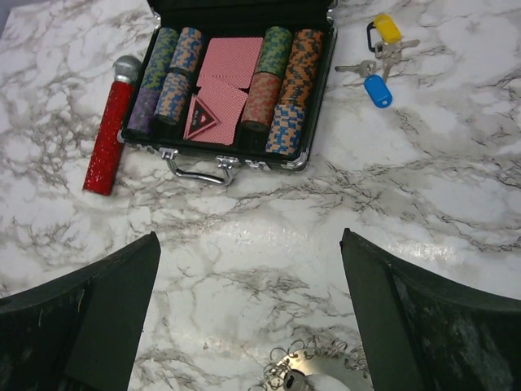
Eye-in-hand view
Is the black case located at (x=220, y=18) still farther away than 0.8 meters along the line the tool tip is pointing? no
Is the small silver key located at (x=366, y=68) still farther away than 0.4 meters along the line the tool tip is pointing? no
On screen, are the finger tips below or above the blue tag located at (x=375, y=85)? below
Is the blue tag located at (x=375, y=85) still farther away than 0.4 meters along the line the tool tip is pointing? no
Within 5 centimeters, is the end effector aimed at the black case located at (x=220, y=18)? no
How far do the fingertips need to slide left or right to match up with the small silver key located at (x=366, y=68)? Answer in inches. right: 5.7 inches
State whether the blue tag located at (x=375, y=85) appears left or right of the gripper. right
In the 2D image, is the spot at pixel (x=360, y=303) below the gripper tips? yes
